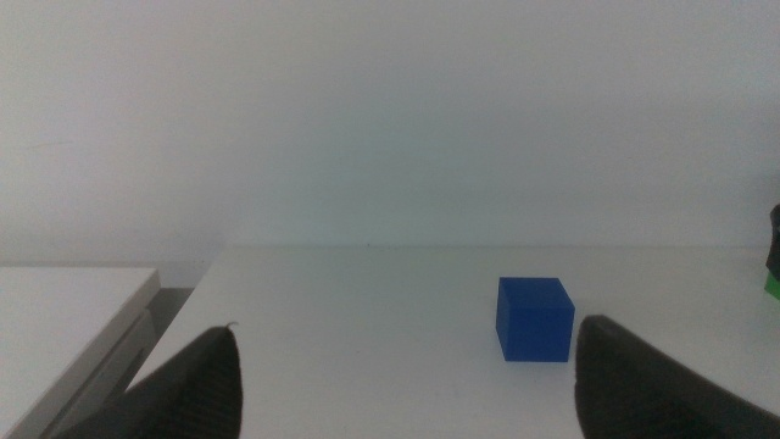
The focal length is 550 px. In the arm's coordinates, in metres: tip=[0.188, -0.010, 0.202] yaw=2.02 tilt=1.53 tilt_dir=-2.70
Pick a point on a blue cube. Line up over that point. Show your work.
Blue cube: pixel (534, 315)
Going straight down, the gripper lands: below the image
Gap right in the image: about 0.115 m
Gap up in the image: about 0.270 m
Image right, in the arm's axes = (cos(yaw), sin(yaw)) = (cos(2.02), sin(2.02)) = (-0.434, 0.901)
Image up, in the arm's axes = (-sin(yaw), cos(yaw)) = (-0.901, -0.434)
Move = gap right * image right + gap up * image up = 0.115 * (-0.434, 0.901) + 0.270 * (-0.901, -0.434) = (-0.293, -0.014) m
New position = tip + move = (0.188, -0.010) + (-0.293, -0.014) = (-0.105, -0.024) m
Distance to move = sqrt((-0.293)^2 + (-0.014)^2) = 0.293 m
Lined up before the move (within 0.02 m)? 0.293 >= 0.02, so no
